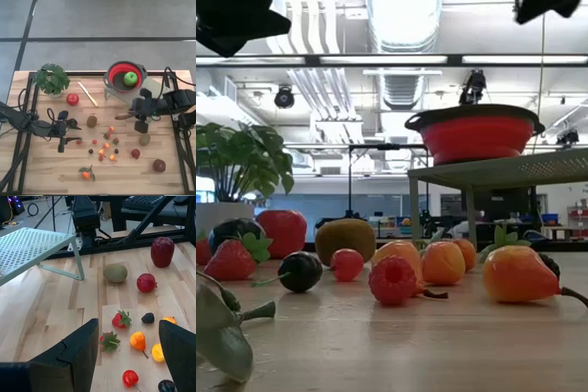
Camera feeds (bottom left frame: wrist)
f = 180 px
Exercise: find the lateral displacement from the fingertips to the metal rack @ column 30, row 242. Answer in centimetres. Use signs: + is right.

-21.7

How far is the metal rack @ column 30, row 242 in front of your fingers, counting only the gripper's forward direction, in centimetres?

35.7

